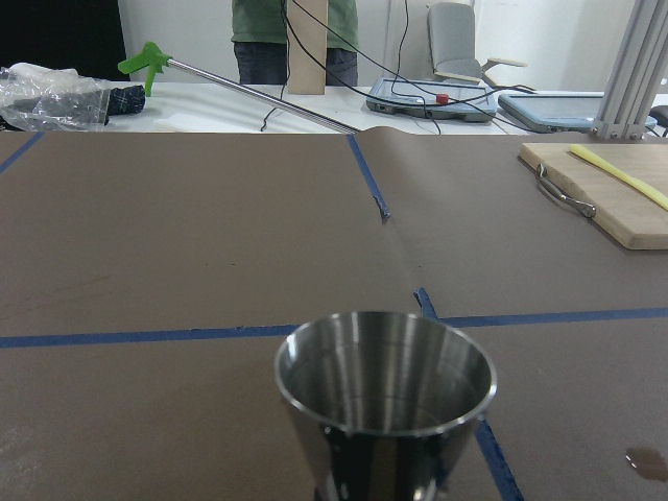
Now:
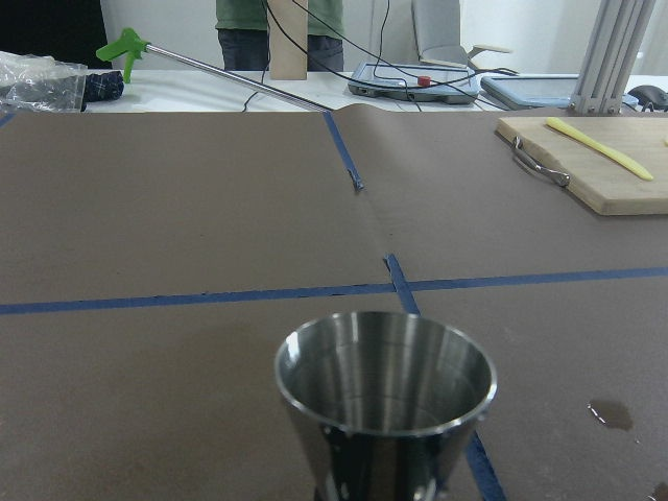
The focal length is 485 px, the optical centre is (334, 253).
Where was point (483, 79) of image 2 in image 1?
[501, 97]
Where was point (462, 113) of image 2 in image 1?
[486, 136]
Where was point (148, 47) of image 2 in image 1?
[170, 61]
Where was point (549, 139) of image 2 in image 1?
[574, 167]
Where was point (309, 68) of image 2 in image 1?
[326, 83]
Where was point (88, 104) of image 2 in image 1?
[110, 118]
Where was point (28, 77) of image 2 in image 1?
[54, 93]
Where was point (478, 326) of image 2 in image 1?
[511, 367]
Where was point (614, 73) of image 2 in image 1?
[638, 98]
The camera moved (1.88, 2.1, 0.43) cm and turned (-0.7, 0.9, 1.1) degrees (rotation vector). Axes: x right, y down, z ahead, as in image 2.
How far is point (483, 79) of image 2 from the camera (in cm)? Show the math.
Same point in image 1: (501, 97)
Lens distortion: small
Without the rotation = (501, 97) rotated by (0.7, -0.9, -1.1) degrees = (490, 88)
Parallax in y = 88 − 79 = 9 px, too small to triangulate
Estimated depth ≈ 119.4 cm
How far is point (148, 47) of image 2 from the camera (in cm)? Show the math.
Same point in image 1: (170, 61)
Lens distortion: small
Without the rotation = (170, 61) rotated by (0.7, -0.9, -1.1) degrees = (157, 56)
Parallax in x = 157 − 148 = 9 px, too small to triangulate
Estimated depth ≈ 107.7 cm
